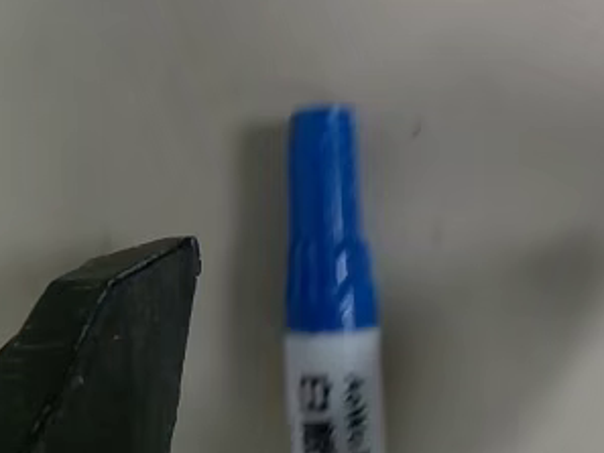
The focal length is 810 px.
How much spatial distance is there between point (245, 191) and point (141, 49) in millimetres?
27

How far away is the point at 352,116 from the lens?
119mm

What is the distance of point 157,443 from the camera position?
0.089 metres

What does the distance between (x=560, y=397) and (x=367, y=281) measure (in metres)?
0.033

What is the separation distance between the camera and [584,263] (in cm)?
11.5

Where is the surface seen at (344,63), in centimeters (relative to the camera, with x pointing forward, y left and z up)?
(11.9, -0.7, 2.4)

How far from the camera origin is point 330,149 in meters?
0.115

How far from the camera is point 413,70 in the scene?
11.8 cm

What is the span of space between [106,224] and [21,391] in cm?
5.8

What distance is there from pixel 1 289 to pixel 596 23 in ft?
0.319

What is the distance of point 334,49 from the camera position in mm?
119

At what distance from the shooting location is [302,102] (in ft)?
0.393

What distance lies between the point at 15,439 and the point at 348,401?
0.057 meters

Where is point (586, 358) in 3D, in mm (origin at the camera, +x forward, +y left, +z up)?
(115, -41, -19)

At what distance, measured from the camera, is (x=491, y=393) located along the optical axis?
0.385 ft

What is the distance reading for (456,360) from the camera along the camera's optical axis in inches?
4.65

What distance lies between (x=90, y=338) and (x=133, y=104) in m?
0.058

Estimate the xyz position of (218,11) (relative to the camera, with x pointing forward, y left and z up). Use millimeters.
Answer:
(122, 12, 33)
